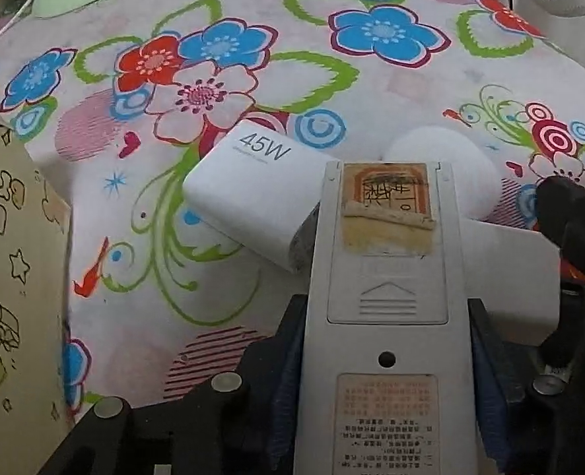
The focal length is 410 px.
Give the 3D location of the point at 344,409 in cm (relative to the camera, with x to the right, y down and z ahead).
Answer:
(1.0, 4.0, 8.7)

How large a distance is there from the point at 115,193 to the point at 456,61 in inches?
8.47

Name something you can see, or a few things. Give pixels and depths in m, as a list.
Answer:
- grey-white remote control (385,354): 0.094 m

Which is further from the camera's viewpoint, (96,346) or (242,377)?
(96,346)

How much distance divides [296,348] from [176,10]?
1.008 feet

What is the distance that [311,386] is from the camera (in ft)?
0.302

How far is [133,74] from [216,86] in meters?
0.072

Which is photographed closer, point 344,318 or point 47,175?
point 344,318

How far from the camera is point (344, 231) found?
11.4cm

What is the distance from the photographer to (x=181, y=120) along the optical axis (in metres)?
0.217

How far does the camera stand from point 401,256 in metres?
0.107

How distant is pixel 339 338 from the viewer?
0.098 metres

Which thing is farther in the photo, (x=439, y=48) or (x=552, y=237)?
(x=439, y=48)

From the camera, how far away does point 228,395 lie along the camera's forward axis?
0.080 m

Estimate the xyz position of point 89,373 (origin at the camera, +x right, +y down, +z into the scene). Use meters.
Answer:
(-0.089, 0.058, 0.151)

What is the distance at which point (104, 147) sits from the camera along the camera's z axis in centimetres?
21.6

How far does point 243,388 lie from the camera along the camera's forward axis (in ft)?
0.268

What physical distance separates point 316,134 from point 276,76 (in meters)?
0.056
